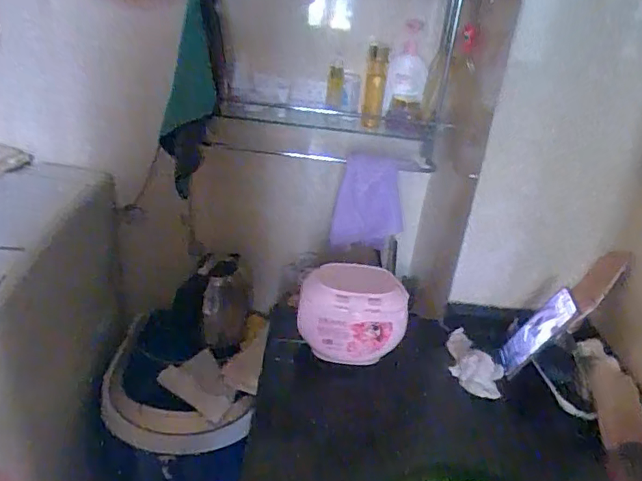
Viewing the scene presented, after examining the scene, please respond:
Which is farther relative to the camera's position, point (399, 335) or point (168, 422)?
point (168, 422)

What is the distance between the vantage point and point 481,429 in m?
0.845

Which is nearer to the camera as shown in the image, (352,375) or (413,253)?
(352,375)

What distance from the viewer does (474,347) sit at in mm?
885

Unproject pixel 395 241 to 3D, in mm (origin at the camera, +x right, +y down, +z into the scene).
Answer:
(148, 2, 1026)

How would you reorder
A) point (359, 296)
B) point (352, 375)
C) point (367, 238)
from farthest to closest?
point (367, 238) > point (352, 375) > point (359, 296)

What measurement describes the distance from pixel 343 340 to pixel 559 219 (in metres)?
0.503

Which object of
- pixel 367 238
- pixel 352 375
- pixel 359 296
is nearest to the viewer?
pixel 359 296

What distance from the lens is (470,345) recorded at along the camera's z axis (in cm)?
89.4

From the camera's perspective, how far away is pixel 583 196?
3.149ft

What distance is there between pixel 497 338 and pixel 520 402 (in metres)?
0.105

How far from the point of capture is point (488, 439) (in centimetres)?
83.9

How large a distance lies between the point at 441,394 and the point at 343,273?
27.3cm

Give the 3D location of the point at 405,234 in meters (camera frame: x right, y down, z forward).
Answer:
(0.168, -0.012, 1.022)

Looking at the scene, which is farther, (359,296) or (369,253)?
(369,253)

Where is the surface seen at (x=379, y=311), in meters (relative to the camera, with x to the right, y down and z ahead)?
(0.090, 0.107, 0.790)

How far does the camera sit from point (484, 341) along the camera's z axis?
88.5cm

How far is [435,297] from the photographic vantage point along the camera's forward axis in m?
1.150

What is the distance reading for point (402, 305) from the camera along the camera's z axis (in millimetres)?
789

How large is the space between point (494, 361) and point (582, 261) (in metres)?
0.362

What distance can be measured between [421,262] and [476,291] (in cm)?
13.4

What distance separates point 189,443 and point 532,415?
66.1cm

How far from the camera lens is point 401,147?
755 millimetres
